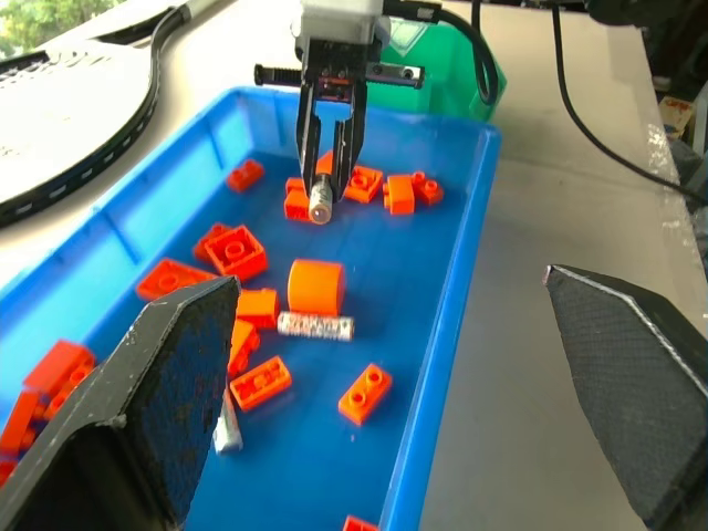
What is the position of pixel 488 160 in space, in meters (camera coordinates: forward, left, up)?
(0.290, -0.088, 0.072)

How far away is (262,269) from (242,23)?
18.76 inches

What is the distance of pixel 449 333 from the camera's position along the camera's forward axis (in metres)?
0.21

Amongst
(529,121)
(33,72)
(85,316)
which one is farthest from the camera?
(33,72)

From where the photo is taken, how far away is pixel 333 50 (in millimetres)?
268

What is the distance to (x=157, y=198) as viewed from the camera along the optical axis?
12.06 inches

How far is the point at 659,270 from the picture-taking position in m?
0.31

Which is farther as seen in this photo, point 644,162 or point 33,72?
point 33,72

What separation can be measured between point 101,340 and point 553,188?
356mm

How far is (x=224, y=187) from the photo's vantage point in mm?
362

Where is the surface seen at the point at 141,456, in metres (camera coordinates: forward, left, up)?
(0.058, 0.029, -0.025)

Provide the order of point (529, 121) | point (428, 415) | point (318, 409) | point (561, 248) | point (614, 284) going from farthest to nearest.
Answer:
1. point (529, 121)
2. point (561, 248)
3. point (318, 409)
4. point (428, 415)
5. point (614, 284)

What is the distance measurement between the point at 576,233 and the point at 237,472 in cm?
28.4

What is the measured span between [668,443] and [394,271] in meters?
0.24

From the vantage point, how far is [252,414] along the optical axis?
0.23 metres

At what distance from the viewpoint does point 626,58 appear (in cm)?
52.6

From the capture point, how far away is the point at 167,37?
22.51 inches

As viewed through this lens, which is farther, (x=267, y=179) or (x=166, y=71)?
(x=166, y=71)

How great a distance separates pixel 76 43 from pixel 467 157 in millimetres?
503

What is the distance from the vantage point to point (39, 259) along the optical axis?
23.6 cm

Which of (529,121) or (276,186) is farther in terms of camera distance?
(529,121)

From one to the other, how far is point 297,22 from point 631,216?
28.8 centimetres

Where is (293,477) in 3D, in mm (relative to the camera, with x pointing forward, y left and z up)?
(214, 31, -103)
